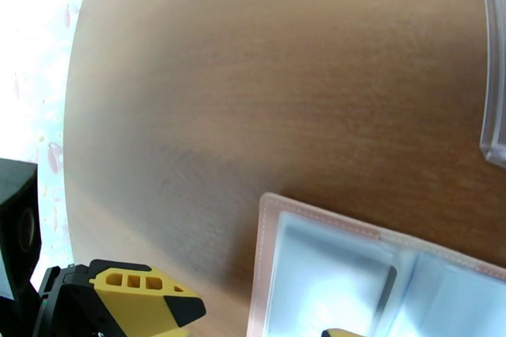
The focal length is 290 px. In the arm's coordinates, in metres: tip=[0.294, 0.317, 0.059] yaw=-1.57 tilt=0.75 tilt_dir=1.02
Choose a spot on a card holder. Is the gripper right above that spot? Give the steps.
Card holder: pixel (329, 271)
Spot straight below the gripper: (329, 292)
Gap right in the picture ≈ -0.001 m
Gap up in the picture ≈ 0.011 m
Picture right, in the arm's axes = (cos(yaw), sin(yaw)) = (cos(-1.57), sin(-1.57)) = (0.001, -1.000)
Picture up, in the arm's axes = (-sin(yaw), cos(yaw)) = (1.000, 0.001)
Move = gap right * picture right + gap up * picture up = -0.001 * (0.001, -1.000) + 0.011 * (1.000, 0.001) = (0.011, 0.001) m
Goal = tip + move = (0.294, 0.317) + (0.011, 0.001) = (0.305, 0.318) m
Distance to move = sqrt(0.011^2 + 0.001^2) = 0.011 m
Lined up (within 0.02 m)? 0.011 < 0.02, so yes
